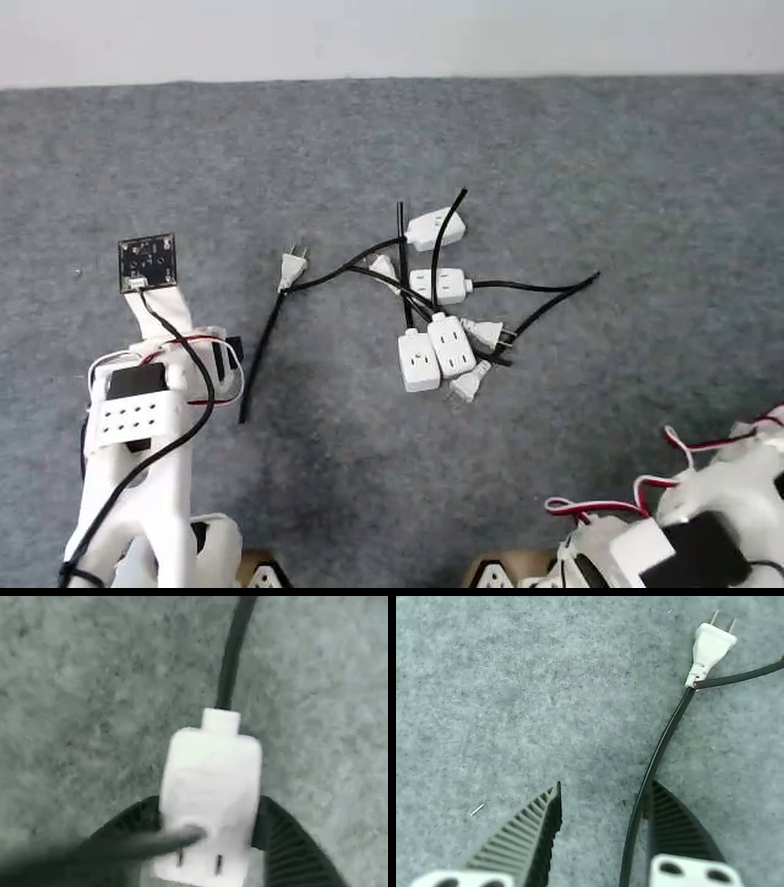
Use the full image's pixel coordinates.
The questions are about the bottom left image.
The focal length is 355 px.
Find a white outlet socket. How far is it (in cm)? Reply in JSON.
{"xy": [212, 771], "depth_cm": 11.5}
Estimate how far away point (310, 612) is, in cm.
13.4
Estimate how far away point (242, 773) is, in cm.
11.4
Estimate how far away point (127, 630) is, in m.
0.126
